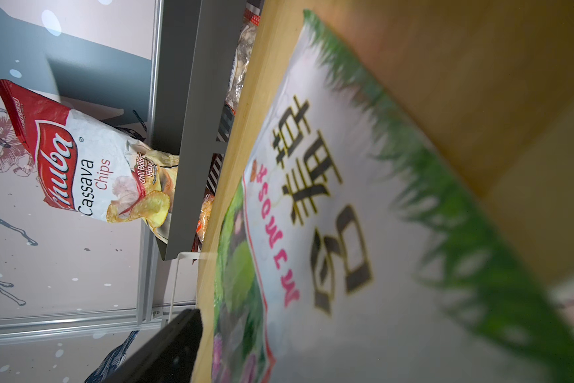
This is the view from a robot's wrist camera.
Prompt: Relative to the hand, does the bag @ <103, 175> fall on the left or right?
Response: Hmm, left.

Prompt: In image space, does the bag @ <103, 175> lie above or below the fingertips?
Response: In the 2D image, the bag @ <103, 175> is above the fingertips.

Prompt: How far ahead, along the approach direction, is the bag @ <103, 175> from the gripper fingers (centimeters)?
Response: Estimated 21.1 centimeters.

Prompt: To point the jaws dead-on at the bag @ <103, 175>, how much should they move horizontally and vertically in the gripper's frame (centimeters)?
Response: Shift 26.9 centimeters to the left and 2.7 centimeters down.

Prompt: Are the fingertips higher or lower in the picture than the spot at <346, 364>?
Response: The fingertips are higher in the picture.

